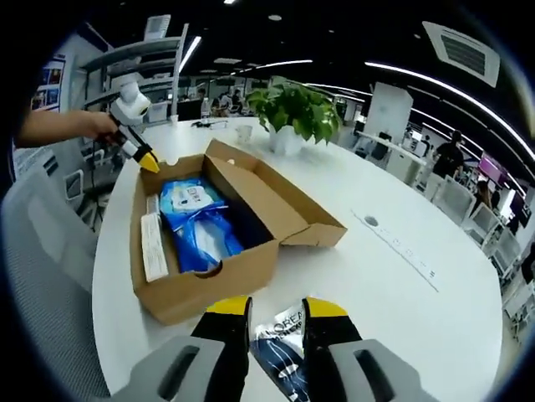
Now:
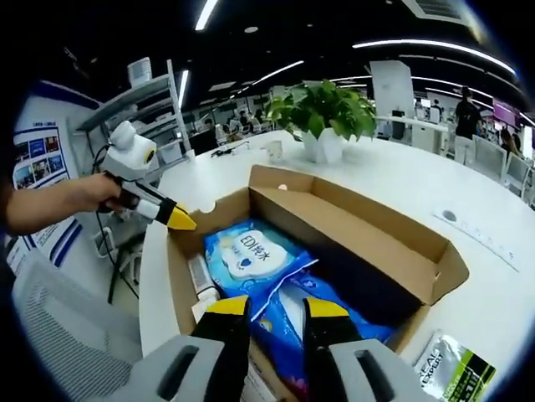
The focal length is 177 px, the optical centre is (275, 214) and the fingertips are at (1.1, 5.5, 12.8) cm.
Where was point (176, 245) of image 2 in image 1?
[142, 183]
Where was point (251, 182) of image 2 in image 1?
[207, 151]
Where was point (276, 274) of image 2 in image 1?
[198, 209]
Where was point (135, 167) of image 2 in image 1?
[130, 116]
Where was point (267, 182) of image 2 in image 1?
[220, 154]
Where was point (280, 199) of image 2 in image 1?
[223, 168]
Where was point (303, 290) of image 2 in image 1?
[211, 220]
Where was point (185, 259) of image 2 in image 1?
[145, 195]
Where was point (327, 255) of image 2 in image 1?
[236, 207]
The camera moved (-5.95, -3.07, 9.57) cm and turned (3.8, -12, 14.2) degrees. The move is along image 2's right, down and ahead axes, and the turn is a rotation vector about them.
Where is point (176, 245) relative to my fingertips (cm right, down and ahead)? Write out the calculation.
Match in image 1: (142, 183)
Lens distortion: too large to triangulate
Depth by eye ≈ 24.2 cm
Right of the camera ≈ -15.3 cm
Down from the camera ≈ 4.8 cm
Offset = (right, down, depth) - fingertips = (-15.3, 4.8, 24.2) - (1.1, 5.5, 12.8) = (-16.4, -0.7, 11.4) cm
Is that point where the fingertips would close? no
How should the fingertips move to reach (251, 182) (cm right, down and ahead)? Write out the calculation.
Match in image 1: (207, 151)
Lens distortion: too large to triangulate
Depth by eye ≈ 29.8 cm
Right of the camera ≈ -4.2 cm
Down from the camera ≈ -5.4 cm
Offset = (right, down, depth) - fingertips = (-4.2, -5.4, 29.8) - (1.1, 5.5, 12.8) = (-5.3, -10.9, 17.0) cm
Is that point where the fingertips would close? no
